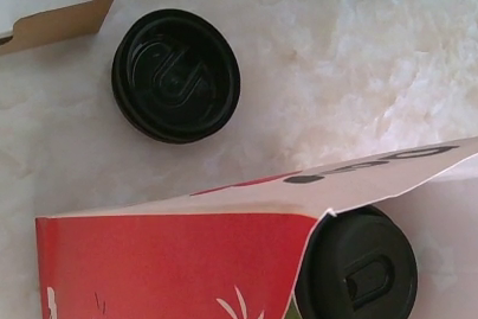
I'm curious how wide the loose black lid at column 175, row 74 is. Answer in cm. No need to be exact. 9 centimetres
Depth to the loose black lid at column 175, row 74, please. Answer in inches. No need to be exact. 13 inches
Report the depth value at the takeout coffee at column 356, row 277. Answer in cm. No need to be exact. 26 centimetres
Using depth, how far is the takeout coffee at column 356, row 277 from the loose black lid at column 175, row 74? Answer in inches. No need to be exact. 7 inches
